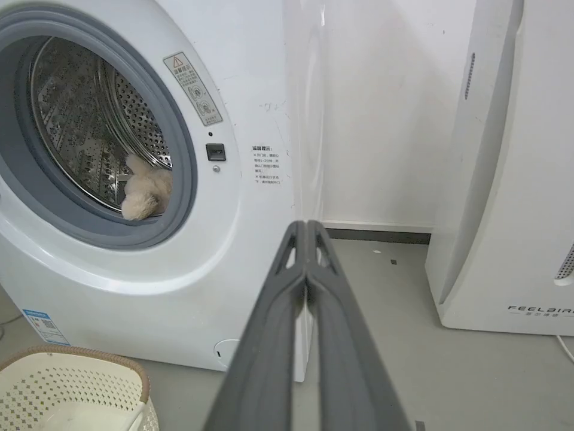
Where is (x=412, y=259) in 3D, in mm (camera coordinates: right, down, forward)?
(386, 135, 889)

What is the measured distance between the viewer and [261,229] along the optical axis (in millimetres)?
390

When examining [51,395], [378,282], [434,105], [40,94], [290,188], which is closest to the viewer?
[290,188]

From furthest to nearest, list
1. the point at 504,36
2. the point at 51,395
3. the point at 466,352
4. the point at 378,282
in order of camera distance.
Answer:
1. the point at 378,282
2. the point at 466,352
3. the point at 51,395
4. the point at 504,36

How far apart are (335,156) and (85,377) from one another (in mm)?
754

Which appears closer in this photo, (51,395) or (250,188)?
(250,188)

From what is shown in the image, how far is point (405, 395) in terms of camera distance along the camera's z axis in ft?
1.80

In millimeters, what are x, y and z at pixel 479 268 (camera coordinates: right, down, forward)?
(368, 101, 542)

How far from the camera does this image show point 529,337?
0.62 meters

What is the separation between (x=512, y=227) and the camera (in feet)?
1.57

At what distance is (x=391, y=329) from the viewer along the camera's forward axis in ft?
2.24

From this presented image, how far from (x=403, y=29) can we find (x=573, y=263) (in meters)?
0.59

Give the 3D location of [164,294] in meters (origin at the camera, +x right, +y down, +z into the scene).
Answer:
(-0.203, 0.131, 0.497)

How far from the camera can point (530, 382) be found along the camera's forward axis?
544mm

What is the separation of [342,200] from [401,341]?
43.4cm

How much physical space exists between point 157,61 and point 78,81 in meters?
0.28

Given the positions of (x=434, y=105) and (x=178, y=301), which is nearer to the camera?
(x=178, y=301)

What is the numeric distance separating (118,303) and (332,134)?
2.106ft

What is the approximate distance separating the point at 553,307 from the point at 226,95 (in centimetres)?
72.5

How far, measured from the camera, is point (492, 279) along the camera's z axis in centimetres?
55.0

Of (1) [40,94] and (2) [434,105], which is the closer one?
(1) [40,94]

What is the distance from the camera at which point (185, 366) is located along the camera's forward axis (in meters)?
0.64

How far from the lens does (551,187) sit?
16.94 inches
